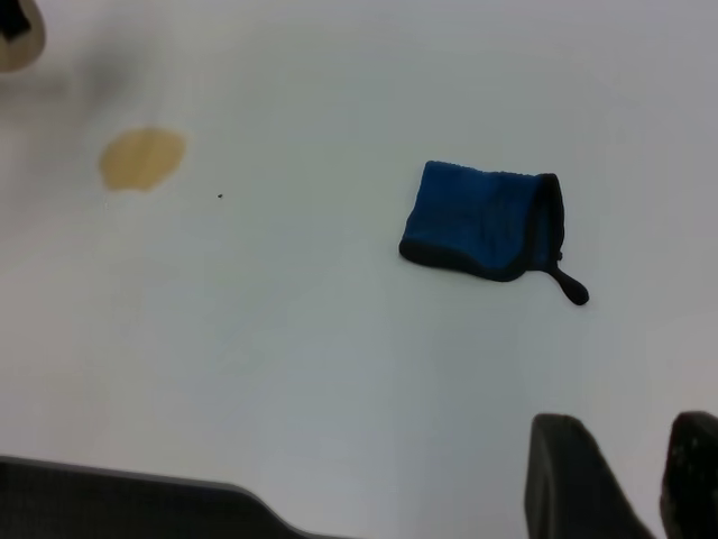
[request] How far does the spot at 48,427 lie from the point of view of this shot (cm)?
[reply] That's 48.8 centimetres.
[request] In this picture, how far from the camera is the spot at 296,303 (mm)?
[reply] Looks like 541 millimetres.
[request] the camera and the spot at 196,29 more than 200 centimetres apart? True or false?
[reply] false
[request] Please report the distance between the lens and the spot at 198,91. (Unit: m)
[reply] It's about 0.668 metres away.
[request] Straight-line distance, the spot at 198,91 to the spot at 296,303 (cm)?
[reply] I'd say 26.0 centimetres.
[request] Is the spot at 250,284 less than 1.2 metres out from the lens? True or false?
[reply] true
